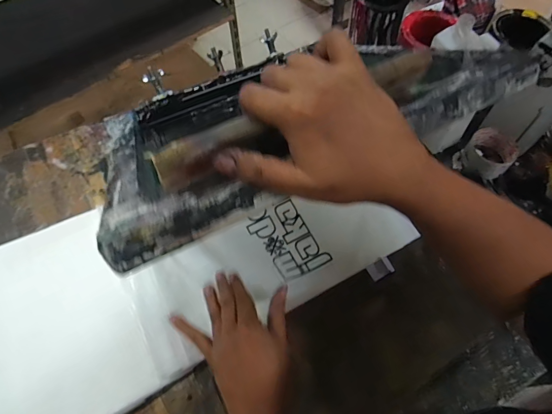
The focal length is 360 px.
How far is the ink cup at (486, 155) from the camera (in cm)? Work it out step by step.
Edges: (496, 129), (469, 170)
True span ≈ 8.8 cm
Span in pixels = √((496 - 469)² + (170 - 129)²) = 49 px
Distance = focal length × true span / span in pixels = 360 × 8.8 / 49 = 64.7 cm
